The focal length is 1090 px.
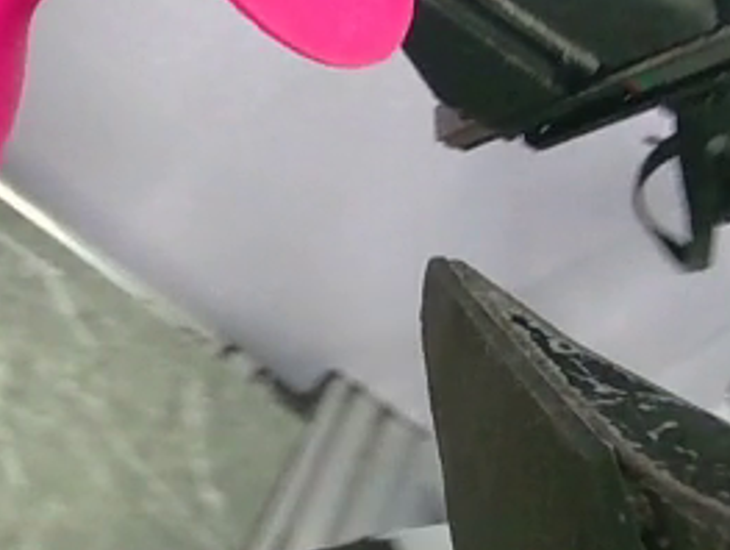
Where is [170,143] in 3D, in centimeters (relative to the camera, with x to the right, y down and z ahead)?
(-14.3, -9.7, 78.3)

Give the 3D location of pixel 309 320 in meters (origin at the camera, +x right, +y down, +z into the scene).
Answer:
(-0.044, 0.033, 0.832)

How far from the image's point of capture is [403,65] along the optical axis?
28.01 inches

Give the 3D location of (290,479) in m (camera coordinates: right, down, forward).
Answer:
(-0.053, 0.137, 0.756)

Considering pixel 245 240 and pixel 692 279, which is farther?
pixel 245 240

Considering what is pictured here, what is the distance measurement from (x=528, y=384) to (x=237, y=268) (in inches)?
28.24

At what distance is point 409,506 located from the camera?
2.632 ft

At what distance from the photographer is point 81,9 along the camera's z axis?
2.441 ft

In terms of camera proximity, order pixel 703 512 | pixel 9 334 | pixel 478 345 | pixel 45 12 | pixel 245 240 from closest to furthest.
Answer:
pixel 703 512 → pixel 478 345 → pixel 9 334 → pixel 45 12 → pixel 245 240

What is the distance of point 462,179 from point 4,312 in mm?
318

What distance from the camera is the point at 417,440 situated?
856 mm

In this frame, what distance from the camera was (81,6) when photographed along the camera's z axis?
2.437 feet

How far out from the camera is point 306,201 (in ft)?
2.559

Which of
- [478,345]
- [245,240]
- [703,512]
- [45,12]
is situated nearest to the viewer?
[703,512]

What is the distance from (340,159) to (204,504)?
24.6cm

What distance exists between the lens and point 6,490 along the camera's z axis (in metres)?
0.621

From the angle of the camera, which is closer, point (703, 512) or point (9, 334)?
point (703, 512)

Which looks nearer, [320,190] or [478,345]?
[478,345]

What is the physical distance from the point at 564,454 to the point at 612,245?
656mm

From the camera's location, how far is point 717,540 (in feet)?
0.245

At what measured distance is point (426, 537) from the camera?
0.539 meters

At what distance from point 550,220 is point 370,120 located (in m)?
0.137

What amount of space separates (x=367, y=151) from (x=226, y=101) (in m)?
0.106
